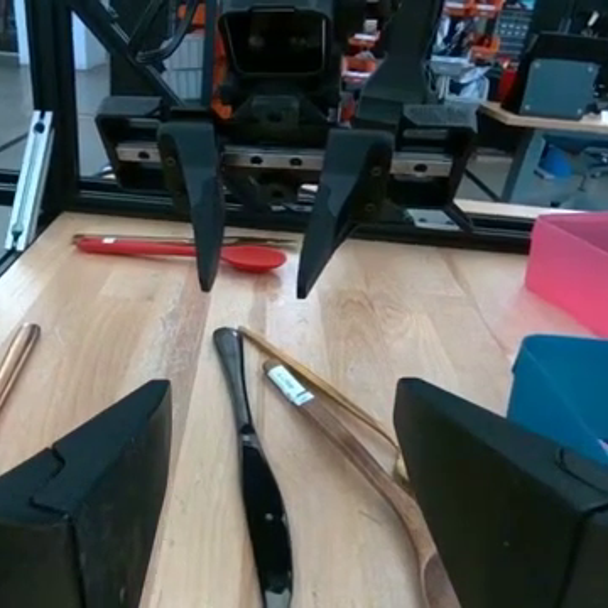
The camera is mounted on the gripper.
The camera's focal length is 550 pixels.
In the tool frame, where vertically is the dark steel knife compared with the gripper's line of pointing?
Down by 13.7 cm.

Would moving the gripper 23 cm in its pointing direction leave it still before the dark steel knife? (Y/N)
N.

gap between jaw tips and the red silicone spoon?
40.8 cm.

